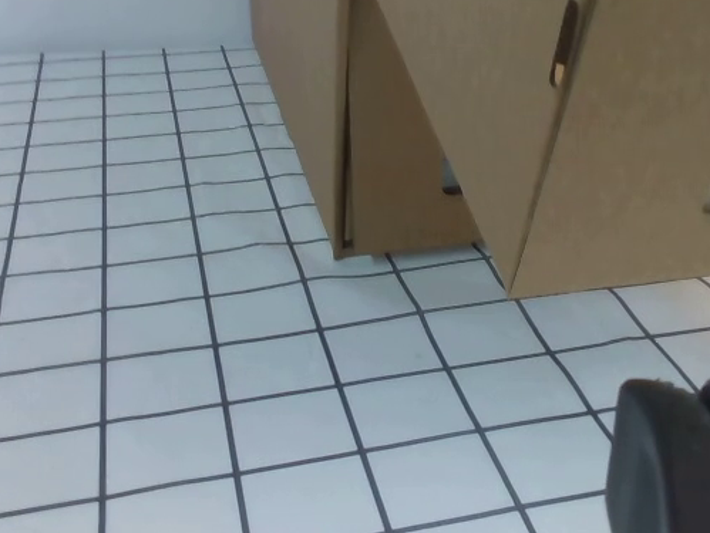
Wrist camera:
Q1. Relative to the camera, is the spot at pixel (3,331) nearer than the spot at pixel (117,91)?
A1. yes

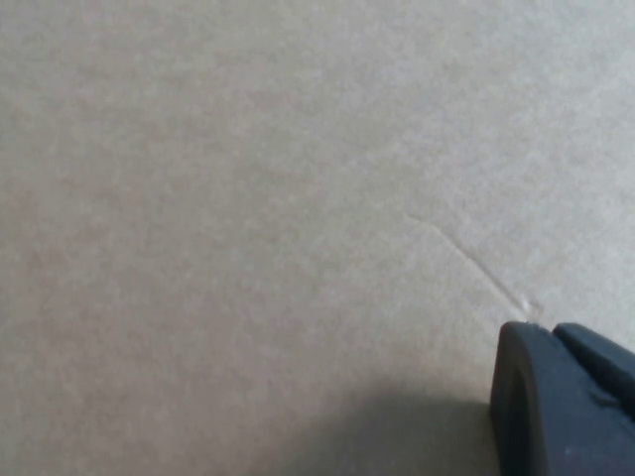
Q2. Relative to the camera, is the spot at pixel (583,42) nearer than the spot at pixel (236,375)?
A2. no

